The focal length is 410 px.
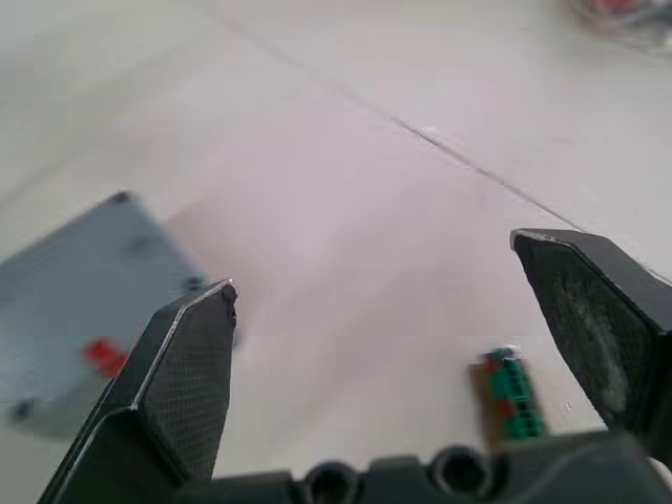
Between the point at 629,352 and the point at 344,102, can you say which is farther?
the point at 344,102

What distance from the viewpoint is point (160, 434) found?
0.202 ft

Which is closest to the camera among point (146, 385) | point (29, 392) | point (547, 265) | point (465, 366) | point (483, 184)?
point (146, 385)

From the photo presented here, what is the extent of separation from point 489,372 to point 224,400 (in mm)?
122

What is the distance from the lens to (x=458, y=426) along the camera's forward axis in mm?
173

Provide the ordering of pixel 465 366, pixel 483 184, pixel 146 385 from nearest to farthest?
1. pixel 146 385
2. pixel 465 366
3. pixel 483 184

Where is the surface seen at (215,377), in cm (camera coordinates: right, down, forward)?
(-2.5, 2.6, 8.4)

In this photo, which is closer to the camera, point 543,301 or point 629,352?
point 629,352

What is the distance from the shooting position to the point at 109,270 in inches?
6.03

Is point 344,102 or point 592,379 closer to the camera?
point 592,379

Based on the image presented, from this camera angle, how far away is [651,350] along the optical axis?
2.26 inches

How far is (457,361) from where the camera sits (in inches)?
7.22

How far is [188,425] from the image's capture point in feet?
0.226

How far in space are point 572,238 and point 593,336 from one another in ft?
0.062

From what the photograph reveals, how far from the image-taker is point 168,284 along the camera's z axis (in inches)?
5.99

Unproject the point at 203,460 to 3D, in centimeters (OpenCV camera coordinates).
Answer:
(-2.3, 3.7, 7.1)

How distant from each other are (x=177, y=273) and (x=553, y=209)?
0.655 ft

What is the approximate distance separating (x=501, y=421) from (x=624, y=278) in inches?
4.61

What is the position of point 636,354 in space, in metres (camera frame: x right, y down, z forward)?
(0.045, 0.016, 0.061)

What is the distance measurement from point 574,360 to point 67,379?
14.0 cm

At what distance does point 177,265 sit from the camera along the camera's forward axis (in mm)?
158

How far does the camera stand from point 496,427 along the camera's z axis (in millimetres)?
165
